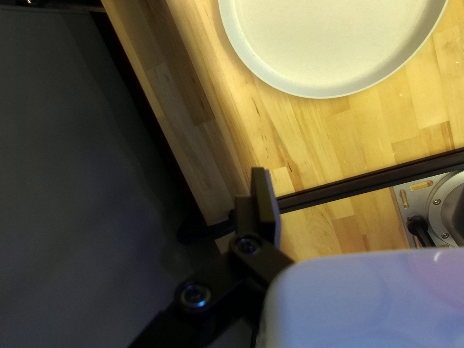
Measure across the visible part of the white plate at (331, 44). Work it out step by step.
Actual size ≈ 21.4 cm
Edges: (234, 49), (419, 49)
Size in pixels = 419 - 234 = 185 px
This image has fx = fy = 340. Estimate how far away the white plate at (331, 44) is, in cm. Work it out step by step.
Depth = focal length · actual size / size in pixels = 340 · 21.4 / 185 = 39.3 cm
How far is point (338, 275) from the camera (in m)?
0.074
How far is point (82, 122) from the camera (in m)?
0.504
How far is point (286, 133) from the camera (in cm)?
47.6
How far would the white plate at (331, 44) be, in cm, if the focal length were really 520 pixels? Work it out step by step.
Depth = focal length · actual size / size in pixels = 520 · 21.4 / 185 = 60.2 cm
